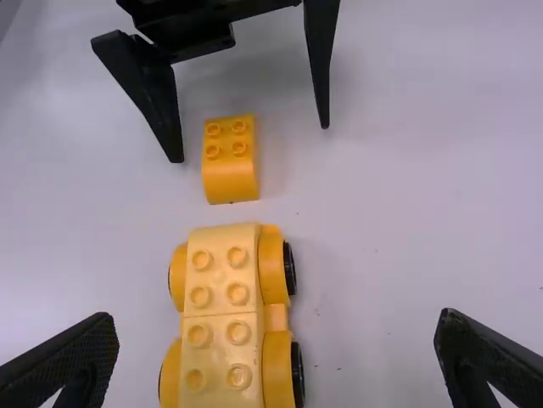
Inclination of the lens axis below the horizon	61°
